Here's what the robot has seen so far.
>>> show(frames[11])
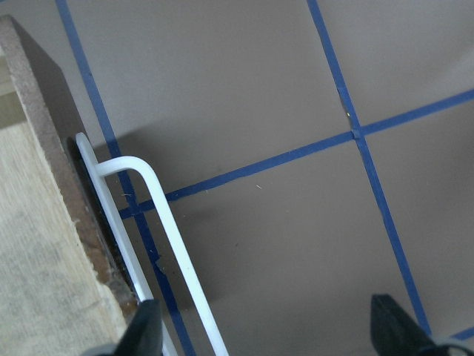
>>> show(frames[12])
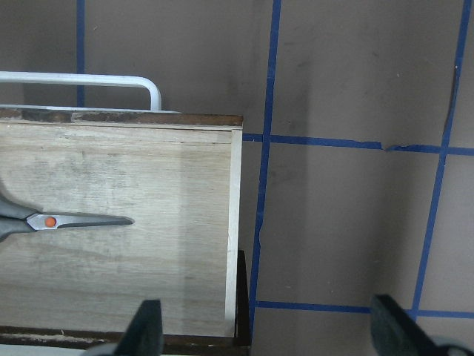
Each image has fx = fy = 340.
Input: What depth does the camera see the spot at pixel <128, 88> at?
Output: That's 44.1 centimeters.
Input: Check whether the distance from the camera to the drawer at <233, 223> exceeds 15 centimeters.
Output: Yes.
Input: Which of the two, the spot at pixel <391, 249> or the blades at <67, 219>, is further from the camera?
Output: I'd go with the spot at pixel <391, 249>.
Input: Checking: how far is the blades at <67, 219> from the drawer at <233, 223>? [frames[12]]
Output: 17.5 centimeters or so.
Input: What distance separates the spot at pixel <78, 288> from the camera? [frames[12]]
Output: Close to 36.0 centimeters.
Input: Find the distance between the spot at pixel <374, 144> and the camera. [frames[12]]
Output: About 45.6 centimeters from the camera.
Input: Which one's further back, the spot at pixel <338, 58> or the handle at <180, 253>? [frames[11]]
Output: The more distant is the spot at pixel <338, 58>.
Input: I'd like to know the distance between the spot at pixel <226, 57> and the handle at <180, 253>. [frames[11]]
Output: approx 21.5 centimeters
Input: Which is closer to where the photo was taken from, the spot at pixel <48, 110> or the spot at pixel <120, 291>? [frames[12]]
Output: The nearer one is the spot at pixel <48, 110>.
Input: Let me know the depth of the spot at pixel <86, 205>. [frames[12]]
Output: About 35.1 centimeters from the camera.
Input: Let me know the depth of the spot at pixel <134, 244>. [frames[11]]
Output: That's 34.0 centimeters.
